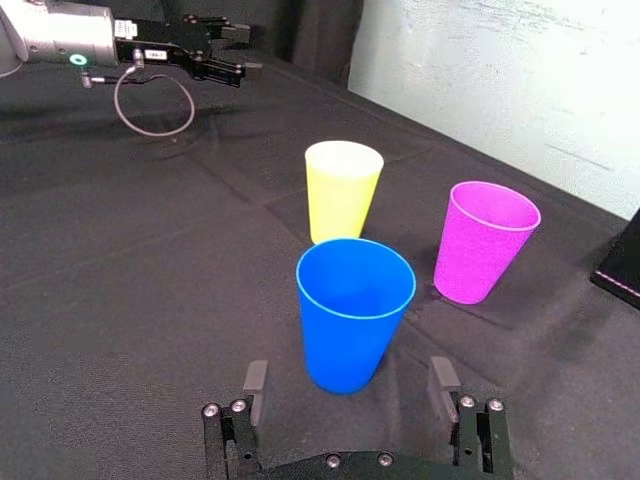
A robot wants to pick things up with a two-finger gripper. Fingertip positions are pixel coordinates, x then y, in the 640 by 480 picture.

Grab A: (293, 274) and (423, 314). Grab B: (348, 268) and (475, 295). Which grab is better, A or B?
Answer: A

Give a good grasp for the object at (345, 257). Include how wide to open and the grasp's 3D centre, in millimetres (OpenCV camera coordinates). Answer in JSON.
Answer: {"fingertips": [[277, 295], [423, 324]], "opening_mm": 85, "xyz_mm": [15, 37, 228]}

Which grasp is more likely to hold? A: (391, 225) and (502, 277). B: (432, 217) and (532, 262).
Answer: B

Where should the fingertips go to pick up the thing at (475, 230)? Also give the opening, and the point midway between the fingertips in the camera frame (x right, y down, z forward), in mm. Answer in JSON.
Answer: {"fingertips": [[428, 217], [540, 256]], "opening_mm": 86, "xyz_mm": [120, -8, 300]}

